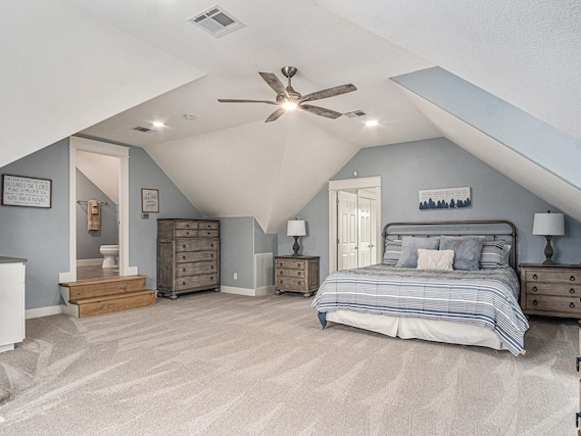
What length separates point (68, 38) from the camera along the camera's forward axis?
2759 mm

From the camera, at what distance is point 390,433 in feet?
7.10

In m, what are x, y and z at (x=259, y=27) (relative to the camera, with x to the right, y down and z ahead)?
(-0.22, -1.39, 2.83)

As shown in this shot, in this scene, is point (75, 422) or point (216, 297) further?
point (216, 297)

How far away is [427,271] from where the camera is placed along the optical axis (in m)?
4.70

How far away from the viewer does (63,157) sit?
544 cm

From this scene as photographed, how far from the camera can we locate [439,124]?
186 inches

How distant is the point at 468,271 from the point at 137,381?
3.81 meters

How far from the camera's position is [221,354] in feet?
11.6

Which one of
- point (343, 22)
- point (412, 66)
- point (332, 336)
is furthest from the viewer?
point (332, 336)

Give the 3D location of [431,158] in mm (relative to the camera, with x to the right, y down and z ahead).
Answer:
(2194, -922, 6015)

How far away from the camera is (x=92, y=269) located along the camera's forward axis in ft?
27.3

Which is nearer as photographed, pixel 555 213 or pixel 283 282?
pixel 555 213

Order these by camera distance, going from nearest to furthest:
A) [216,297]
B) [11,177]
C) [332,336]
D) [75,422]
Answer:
[75,422] < [332,336] < [11,177] < [216,297]

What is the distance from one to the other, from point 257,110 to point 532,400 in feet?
12.9

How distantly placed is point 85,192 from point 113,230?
108cm

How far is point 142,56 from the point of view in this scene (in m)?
3.20

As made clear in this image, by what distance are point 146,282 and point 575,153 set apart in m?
6.01

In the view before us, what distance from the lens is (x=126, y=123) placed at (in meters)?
5.18

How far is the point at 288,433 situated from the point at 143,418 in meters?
0.90

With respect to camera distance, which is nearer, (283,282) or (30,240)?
(30,240)

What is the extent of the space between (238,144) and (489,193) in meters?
3.72

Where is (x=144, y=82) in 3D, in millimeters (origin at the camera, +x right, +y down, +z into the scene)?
(-1288, -1198, 3434)
